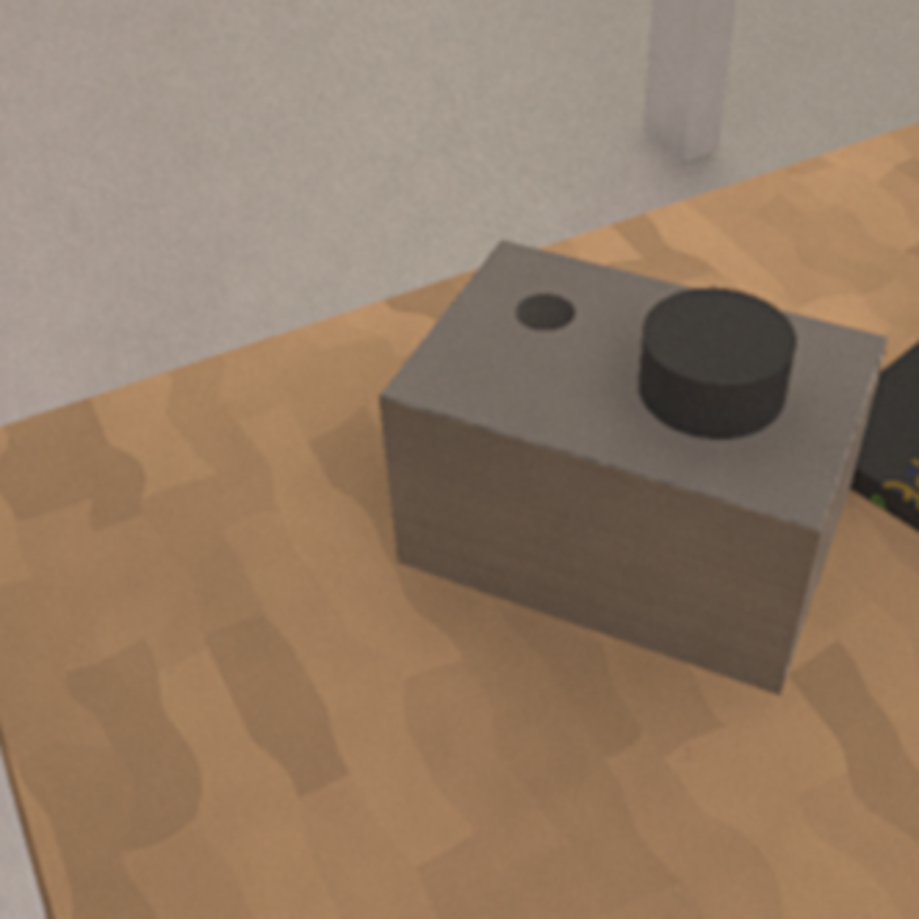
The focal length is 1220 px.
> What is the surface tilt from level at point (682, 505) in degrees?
89°
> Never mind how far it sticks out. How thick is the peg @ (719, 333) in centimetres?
4 cm
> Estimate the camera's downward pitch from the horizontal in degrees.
45°
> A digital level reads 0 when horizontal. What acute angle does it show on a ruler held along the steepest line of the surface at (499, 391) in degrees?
0°
